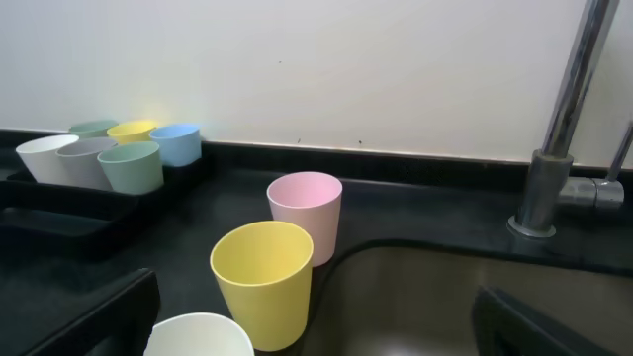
Which way would you flick the pink cup, left or right from the camera's view, to widen its gap to the faucet?
a. left b. right
a.
Is a right pan the correct fix for the faucet being off-centre?
a. no b. yes
b.
